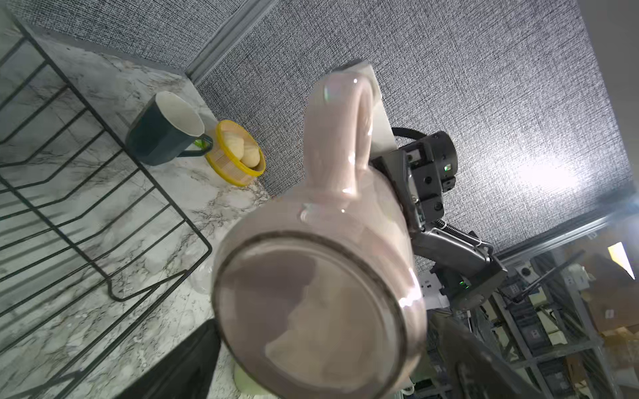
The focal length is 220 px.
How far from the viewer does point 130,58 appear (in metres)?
0.484

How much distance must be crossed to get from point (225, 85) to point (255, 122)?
5.36 inches

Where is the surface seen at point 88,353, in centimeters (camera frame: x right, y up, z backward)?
(-25.7, -15.1, -23.9)

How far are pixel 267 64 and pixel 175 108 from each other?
381 millimetres

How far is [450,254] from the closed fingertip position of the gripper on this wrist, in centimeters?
32.1

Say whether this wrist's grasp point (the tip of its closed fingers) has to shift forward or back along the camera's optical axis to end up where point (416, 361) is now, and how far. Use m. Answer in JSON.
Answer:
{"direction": "back", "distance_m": 0.023}

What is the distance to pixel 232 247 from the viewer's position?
0.071 m

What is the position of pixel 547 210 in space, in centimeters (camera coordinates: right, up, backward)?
(65.9, -2.1, -66.3)

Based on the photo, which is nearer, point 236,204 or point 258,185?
point 236,204

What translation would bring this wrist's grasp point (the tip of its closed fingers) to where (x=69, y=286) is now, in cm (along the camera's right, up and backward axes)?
(-28.8, -3.7, -15.3)

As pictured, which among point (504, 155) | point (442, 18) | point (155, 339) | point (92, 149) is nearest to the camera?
point (155, 339)

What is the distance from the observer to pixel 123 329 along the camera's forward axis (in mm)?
272

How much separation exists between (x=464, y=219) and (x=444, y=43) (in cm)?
47.5

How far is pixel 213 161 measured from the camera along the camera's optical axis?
0.542m

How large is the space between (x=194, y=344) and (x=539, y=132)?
85.0 centimetres

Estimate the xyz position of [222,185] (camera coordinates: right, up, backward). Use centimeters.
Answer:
(-25.7, 4.1, -55.2)

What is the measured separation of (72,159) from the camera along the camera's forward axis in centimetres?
29.9

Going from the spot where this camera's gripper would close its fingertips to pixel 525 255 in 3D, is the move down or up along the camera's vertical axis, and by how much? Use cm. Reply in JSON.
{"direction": "down", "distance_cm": 10.1}

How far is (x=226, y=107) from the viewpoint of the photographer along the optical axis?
714 mm

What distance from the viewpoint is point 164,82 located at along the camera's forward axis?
1.768ft

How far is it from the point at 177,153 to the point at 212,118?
0.293 m

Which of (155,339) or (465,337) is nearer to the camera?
(465,337)

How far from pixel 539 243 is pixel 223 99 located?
1.059 meters

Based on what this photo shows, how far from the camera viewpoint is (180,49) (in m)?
0.599

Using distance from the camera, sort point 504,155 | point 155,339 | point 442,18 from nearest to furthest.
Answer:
point 155,339
point 442,18
point 504,155

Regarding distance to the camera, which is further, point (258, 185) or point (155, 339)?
point (258, 185)

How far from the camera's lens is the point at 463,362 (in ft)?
0.221
